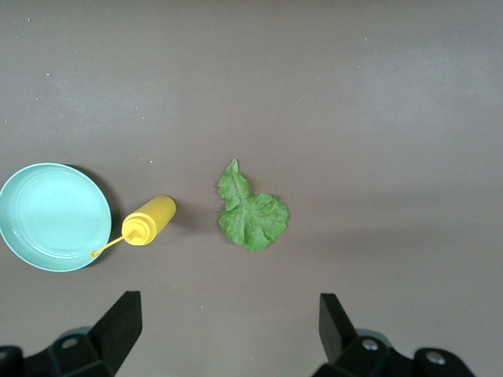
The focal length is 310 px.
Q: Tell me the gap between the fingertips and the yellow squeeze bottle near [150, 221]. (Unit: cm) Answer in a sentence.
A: Distance from the claw tips to the yellow squeeze bottle near [150, 221] is estimated at 29.2 centimeters.
